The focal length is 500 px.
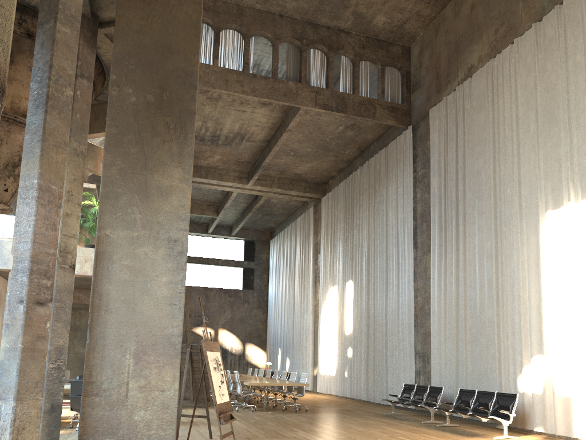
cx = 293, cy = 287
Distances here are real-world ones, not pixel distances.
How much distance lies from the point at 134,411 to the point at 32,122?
3.41m

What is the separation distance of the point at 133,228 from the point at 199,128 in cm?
1260

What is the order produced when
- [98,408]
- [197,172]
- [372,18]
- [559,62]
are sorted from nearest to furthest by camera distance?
[98,408] → [559,62] → [372,18] → [197,172]

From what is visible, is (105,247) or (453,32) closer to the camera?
(105,247)

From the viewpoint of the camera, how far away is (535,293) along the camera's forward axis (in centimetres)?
1030

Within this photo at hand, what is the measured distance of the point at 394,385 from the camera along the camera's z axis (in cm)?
1547

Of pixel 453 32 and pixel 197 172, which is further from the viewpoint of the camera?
pixel 197 172

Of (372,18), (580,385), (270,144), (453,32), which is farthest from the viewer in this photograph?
(270,144)

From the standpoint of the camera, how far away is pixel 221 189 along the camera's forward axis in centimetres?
2239

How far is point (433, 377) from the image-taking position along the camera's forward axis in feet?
44.3

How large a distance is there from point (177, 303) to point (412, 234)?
1037 centimetres

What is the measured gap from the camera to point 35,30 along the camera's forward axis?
754 centimetres

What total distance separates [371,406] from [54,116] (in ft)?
42.2

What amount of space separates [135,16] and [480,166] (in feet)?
28.7

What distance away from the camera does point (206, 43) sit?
1451cm

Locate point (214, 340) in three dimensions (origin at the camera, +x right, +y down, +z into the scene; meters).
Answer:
(-4.64, 3.12, 29.89)

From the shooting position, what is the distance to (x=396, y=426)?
426 inches

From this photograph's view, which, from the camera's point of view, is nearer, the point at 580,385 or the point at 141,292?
the point at 141,292

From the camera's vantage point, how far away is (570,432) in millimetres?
9224

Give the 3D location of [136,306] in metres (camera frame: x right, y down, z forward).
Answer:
(-1.90, 0.22, 6.09)

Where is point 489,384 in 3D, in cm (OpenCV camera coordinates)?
(445, 218, 1138)

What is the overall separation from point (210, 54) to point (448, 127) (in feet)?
23.2

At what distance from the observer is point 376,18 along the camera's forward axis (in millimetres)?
15069
